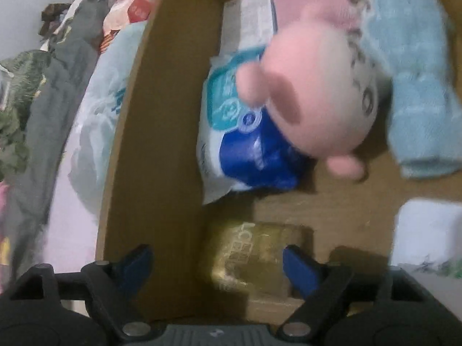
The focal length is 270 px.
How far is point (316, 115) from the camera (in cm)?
15.6
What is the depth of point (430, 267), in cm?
10.9
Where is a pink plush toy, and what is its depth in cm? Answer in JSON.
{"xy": [314, 81], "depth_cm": 14.8}
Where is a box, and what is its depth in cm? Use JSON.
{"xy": [153, 196], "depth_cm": 20.8}
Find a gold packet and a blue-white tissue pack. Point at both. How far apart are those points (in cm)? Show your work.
Gold packet: at (242, 255), depth ~ 21.2 cm
Blue-white tissue pack: at (242, 150), depth ~ 21.6 cm
Offset across the image ~ 8.4 cm
Depth offset = 21.6 - 21.2 = 0.4 cm
Straight-line distance = sqrt(offset across the image**2 + depth offset**2) = sqrt(8.4**2 + 0.4**2) = 8.4 cm
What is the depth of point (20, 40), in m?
1.949
